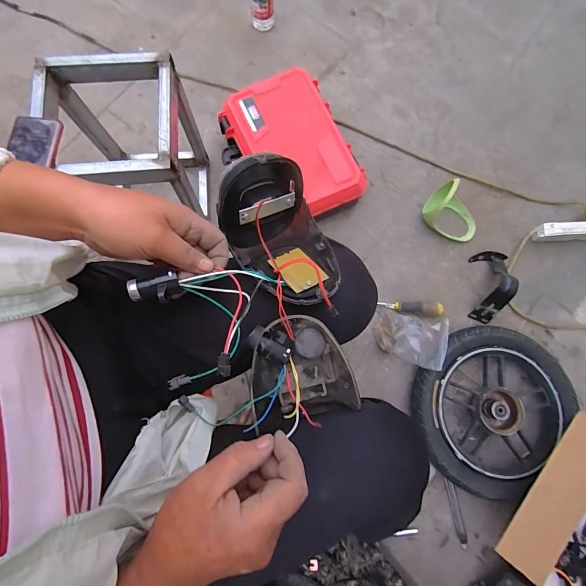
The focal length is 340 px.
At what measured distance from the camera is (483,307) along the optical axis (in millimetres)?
815

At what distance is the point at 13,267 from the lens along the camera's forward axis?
0.672ft

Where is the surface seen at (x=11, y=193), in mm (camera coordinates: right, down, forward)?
(-217, -77, 263)

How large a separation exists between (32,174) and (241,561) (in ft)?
1.060

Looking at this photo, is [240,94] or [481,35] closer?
[240,94]

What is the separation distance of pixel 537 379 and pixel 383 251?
0.453 metres

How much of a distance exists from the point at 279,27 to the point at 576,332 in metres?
1.179

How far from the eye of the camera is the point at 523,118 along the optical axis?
38.46 inches

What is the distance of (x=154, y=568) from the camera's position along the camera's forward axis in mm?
227

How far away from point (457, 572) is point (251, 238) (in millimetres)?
801

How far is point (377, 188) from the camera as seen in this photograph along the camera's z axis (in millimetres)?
943

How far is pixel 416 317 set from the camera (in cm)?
82.2

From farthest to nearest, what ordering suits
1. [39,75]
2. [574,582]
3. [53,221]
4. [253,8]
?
[253,8] → [574,582] → [39,75] → [53,221]

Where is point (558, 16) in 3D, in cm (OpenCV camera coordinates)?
(79.1, -82.5, 101.7)

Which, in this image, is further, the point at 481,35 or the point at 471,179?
the point at 481,35

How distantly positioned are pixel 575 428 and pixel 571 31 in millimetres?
1155

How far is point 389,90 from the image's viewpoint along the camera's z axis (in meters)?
0.994

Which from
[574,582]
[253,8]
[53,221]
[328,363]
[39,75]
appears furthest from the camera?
[253,8]

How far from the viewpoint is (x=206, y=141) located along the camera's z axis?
95.6 centimetres

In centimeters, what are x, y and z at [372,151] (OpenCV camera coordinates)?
(22.1, -39.3, 94.9)

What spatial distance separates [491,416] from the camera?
2.477 ft

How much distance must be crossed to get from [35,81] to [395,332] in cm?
84.8

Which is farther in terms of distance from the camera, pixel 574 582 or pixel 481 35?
pixel 481 35
